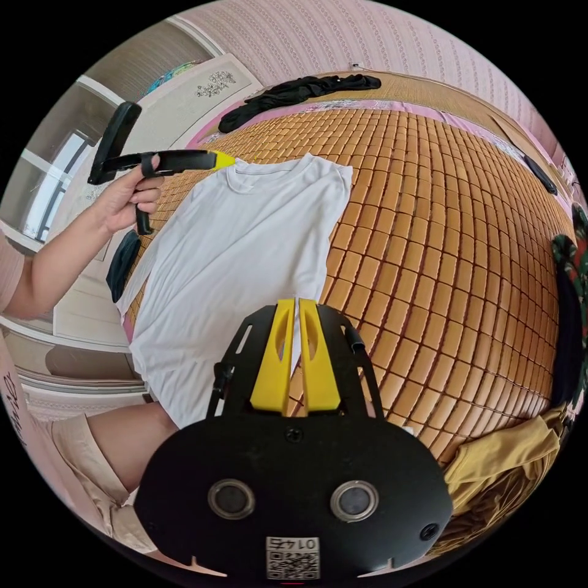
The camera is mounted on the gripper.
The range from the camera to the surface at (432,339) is 5.4 inches.
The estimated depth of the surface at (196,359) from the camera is 9.3 inches.
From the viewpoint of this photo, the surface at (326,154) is 9.5 inches away.
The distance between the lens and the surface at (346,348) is 3.1 inches.
